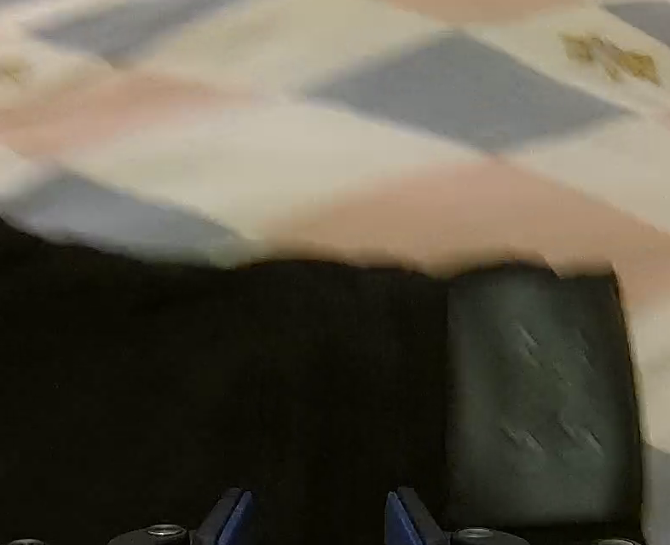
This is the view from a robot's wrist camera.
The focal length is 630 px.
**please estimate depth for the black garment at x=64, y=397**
Close to 208 mm.

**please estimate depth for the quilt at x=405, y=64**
Close to 405 mm.

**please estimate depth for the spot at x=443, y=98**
Close to 380 mm.

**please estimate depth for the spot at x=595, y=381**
Close to 187 mm.

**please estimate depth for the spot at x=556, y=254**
Close to 285 mm.

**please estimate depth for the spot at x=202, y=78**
Close to 409 mm.

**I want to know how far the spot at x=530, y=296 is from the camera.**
That's 209 mm.

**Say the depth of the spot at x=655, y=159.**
It's roughly 350 mm from the lens.

